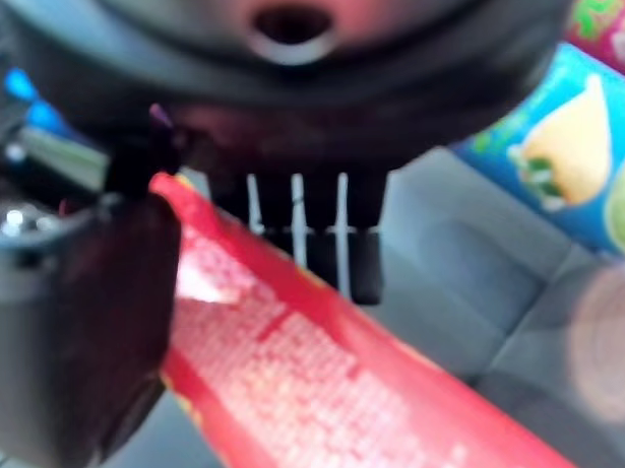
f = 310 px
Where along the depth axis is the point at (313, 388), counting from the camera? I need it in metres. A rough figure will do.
Approximately 0.07 m
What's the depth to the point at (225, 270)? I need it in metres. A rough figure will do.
Approximately 0.09 m
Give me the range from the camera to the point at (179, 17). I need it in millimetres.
Approximately 41 mm
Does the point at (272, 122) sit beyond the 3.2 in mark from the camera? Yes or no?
No
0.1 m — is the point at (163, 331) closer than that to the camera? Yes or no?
Yes
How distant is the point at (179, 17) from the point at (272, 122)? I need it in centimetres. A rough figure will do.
Approximately 2 cm
